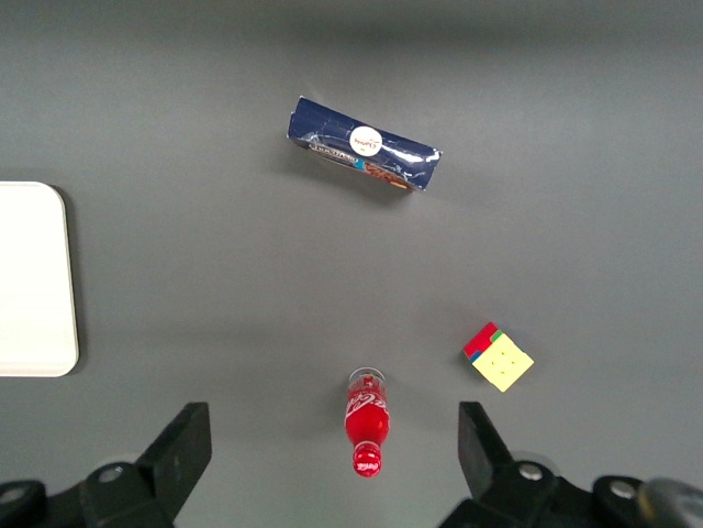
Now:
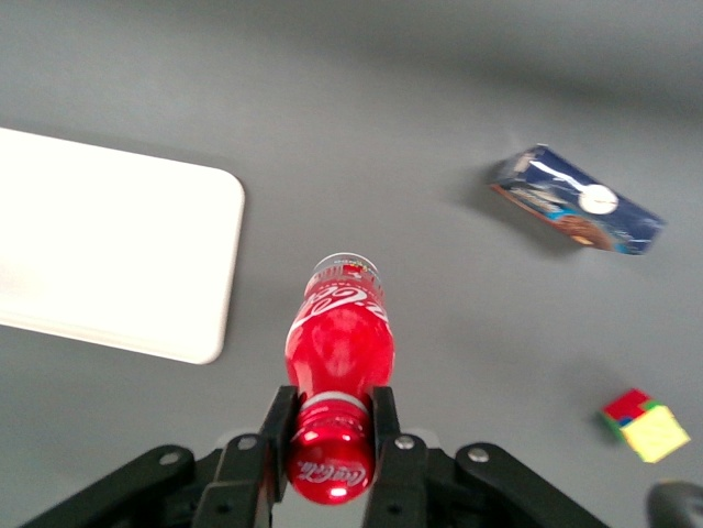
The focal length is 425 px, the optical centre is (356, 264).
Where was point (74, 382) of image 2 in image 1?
out of view
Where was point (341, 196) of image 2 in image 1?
[160, 185]
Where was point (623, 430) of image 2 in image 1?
[475, 365]
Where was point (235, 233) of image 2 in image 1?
[65, 242]
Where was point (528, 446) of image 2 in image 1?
[400, 396]
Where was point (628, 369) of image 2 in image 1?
[480, 303]
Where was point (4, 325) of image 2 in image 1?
out of view
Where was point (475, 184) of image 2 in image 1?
[288, 149]
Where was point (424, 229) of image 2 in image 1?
[249, 203]
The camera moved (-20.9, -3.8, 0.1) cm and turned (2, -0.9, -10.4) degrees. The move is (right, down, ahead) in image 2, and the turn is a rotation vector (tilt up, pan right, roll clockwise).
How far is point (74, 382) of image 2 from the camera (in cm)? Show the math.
Match in image 1: out of view, so can't triangulate
Estimated depth ≈ 60.2 cm
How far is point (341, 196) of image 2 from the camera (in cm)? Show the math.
Match in image 1: (160, 185)
Lens distortion: small
Without the rotation = (160, 185) rotated by (-2, 0.9, 10.4) degrees = (185, 168)
Parallax in x = 185 - 341 = -156 px
Pixels from centre = 185 - 356 = -171 px
Depth = (focal length · move right - pixels from centre · move ahead) / parallax = (425 · (-20.9) - (-171) · 0.1) / (-156) = (-8882.5 - (-17.1)) / (-156) = -8865.4 / (-156) = 56.8 cm
